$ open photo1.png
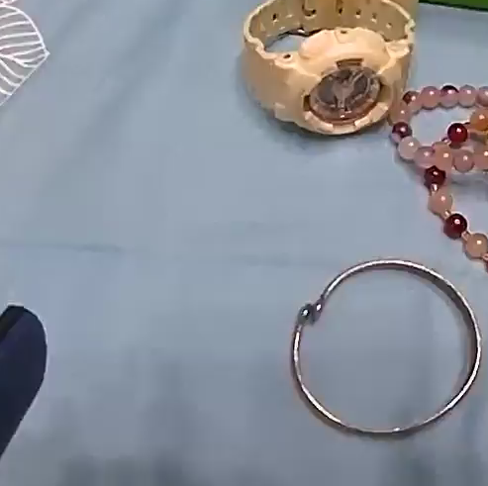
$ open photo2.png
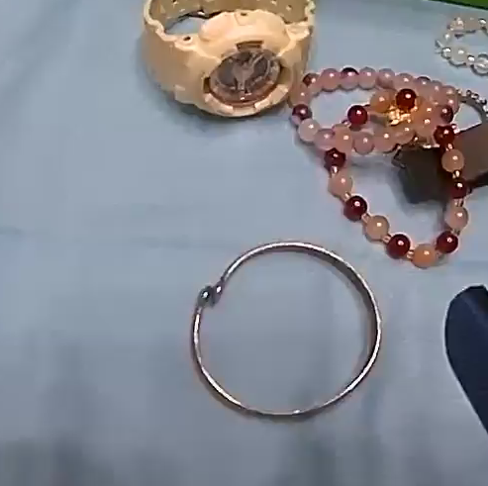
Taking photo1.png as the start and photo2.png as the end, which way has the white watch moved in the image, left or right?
Left
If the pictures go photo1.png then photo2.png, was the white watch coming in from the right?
Yes
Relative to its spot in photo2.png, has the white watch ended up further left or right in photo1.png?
Right
